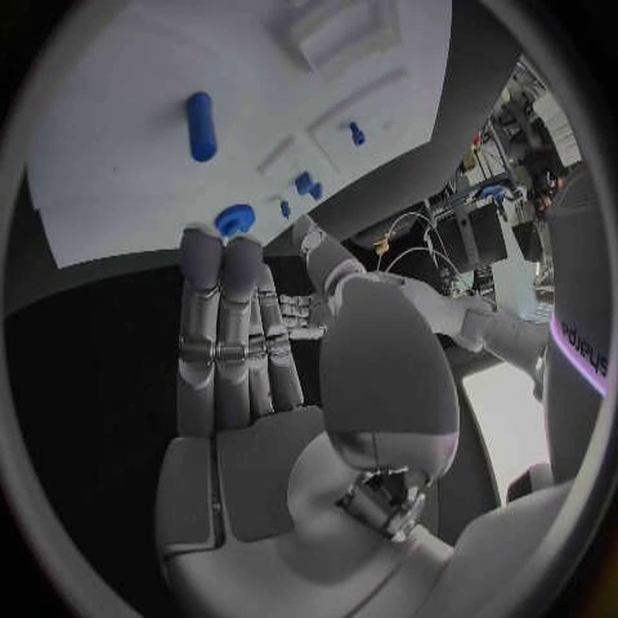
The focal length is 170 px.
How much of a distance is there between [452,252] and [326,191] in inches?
45.36

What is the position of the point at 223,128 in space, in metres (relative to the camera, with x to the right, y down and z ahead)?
(-0.065, -0.117, 0.103)

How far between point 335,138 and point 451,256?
48.57 inches

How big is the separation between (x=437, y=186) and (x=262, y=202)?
0.536m

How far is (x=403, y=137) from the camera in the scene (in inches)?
6.93

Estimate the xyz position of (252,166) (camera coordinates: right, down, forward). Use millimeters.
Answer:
(-55, -123, 161)

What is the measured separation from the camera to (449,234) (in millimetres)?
873

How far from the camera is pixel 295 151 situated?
0.163 m

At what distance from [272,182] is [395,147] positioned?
0.191 meters

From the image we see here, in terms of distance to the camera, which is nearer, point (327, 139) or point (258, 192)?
point (327, 139)

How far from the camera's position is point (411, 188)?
0.381 metres

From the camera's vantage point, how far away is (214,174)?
0.144 meters

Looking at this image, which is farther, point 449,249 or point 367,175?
point 449,249

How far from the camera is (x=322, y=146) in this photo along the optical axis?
0.165 meters

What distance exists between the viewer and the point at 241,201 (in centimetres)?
21.0

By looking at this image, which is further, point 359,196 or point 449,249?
point 449,249

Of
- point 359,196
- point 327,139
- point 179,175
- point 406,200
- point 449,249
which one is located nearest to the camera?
point 179,175

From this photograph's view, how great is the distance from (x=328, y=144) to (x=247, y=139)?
94 millimetres

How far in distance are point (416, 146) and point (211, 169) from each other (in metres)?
0.297

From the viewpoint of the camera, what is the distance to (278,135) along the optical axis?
135mm

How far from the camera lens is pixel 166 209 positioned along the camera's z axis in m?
0.145

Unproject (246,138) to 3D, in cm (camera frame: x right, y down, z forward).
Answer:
(-5.2, -12.3, 12.4)

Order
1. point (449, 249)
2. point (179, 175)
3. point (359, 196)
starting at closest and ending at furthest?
point (179, 175)
point (359, 196)
point (449, 249)
